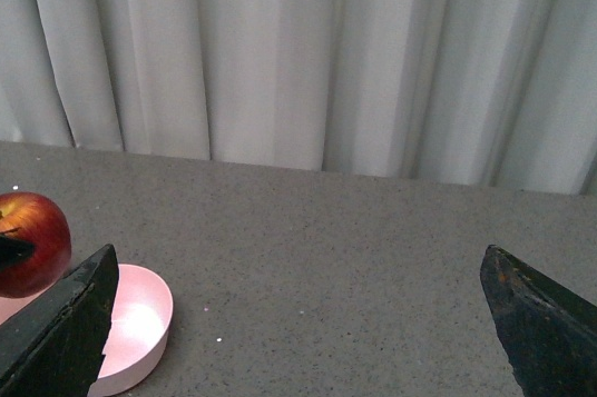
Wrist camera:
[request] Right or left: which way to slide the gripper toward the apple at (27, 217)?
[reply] Confirmed: left.
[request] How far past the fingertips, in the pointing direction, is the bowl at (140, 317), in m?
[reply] Roughly 0.218 m.
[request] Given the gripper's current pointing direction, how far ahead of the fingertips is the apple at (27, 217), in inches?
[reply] That'd be 7.4 in.
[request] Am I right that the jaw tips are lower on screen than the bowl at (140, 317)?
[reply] No.
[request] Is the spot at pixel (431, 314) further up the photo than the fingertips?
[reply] No.
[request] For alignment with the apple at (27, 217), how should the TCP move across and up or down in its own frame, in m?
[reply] It's 0.180 m left and 0.136 m down in the gripper's frame.
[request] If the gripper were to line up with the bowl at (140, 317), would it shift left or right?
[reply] Left.
